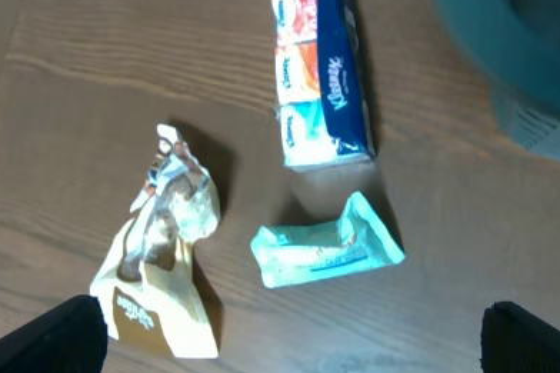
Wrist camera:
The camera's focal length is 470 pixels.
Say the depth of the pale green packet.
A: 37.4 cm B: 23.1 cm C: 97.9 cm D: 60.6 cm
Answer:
A
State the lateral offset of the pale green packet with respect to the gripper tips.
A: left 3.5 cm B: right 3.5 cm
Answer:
B
